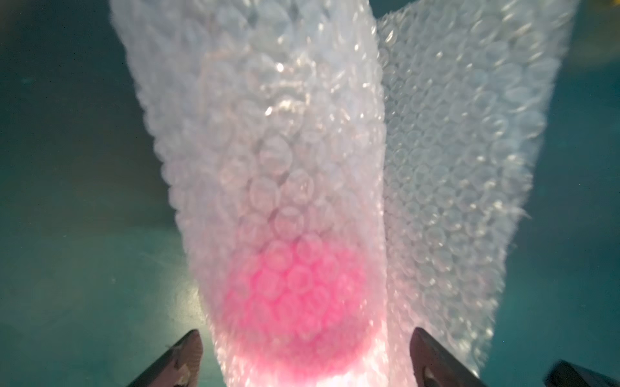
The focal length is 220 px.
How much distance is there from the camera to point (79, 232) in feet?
0.408

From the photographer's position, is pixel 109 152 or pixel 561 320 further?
pixel 561 320

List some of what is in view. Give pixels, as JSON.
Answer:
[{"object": "bubble wrap", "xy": [268, 151]}, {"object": "goblet", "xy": [294, 294]}]

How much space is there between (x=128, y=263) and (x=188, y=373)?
0.090 meters

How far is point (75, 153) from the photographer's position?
4.60 inches

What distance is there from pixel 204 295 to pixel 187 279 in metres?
0.057

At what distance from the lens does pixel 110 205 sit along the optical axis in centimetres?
12.6

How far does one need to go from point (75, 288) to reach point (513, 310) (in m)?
0.397

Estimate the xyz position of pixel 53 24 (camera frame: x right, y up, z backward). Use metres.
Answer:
(-0.123, 0.079, -0.105)

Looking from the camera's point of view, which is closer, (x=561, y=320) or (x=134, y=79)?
(x=134, y=79)

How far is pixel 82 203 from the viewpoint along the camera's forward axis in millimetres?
122

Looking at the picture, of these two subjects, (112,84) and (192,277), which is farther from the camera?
(192,277)

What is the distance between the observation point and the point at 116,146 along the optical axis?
0.121m

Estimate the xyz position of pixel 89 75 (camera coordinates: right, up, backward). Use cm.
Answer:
(-11.3, 5.9, -11.2)

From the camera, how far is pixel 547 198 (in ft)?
0.724

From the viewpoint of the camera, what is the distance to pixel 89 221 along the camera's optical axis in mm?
125

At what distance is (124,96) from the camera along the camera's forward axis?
117mm

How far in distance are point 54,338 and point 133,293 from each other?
50mm
